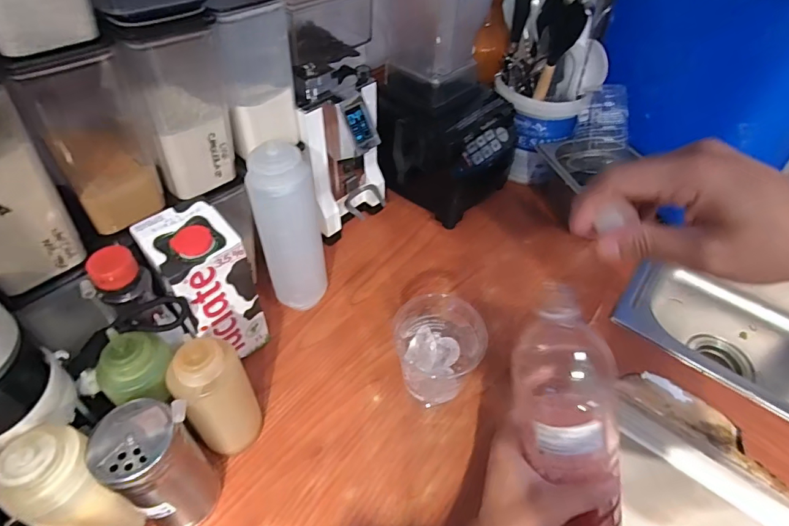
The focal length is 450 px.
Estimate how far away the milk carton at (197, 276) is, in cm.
50.6
